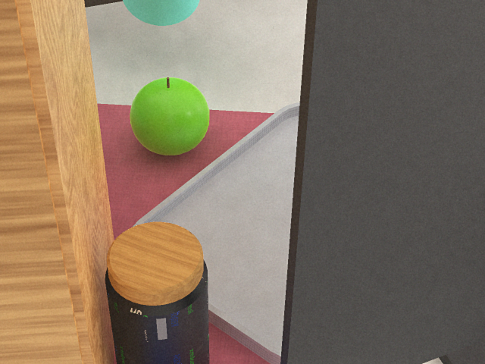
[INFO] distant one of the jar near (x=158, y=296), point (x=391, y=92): The jar near (x=158, y=296).
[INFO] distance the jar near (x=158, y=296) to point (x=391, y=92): 21.8 centimetres.
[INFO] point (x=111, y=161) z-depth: 82.9 centimetres.
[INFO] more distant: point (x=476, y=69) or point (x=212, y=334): Point (x=212, y=334).
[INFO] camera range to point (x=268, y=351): 66.0 centimetres.
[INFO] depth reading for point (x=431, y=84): 40.2 centimetres.
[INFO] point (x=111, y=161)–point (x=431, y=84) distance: 47.5 centimetres.
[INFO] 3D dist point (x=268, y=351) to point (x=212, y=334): 5.1 centimetres.
